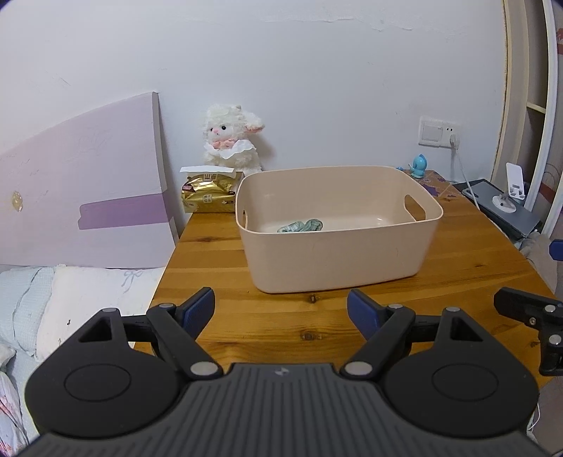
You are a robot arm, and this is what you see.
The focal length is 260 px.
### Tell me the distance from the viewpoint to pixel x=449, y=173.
Maybe 819 millimeters.

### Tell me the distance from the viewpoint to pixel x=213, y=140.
Maybe 629 millimeters.

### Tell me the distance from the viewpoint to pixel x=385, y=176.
Maybe 488 millimeters.

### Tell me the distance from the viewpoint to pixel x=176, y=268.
Maybe 447 millimeters.

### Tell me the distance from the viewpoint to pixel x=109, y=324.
Maybe 81 millimeters.

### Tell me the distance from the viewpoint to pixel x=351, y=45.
Maybe 591 millimeters.

